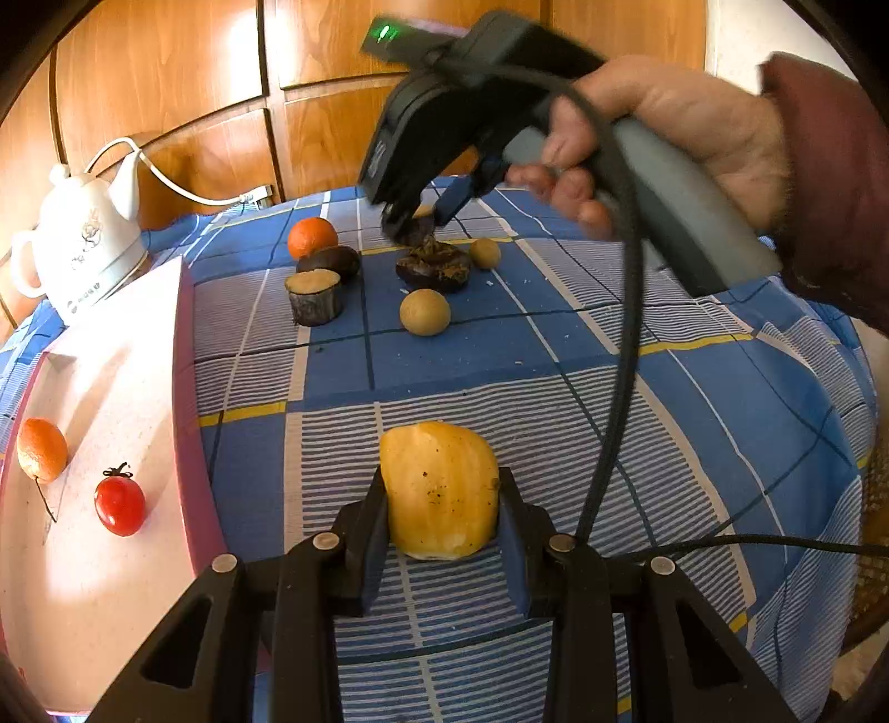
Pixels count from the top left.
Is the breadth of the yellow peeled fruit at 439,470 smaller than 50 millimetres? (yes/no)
Yes.
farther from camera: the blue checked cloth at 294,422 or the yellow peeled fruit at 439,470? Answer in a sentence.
Of the blue checked cloth at 294,422 and the yellow peeled fruit at 439,470, the one sitting further away is the blue checked cloth.
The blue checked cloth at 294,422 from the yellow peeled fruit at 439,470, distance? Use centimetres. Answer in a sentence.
The real-world distance between the blue checked cloth at 294,422 and the yellow peeled fruit at 439,470 is approximately 8.0 centimetres.
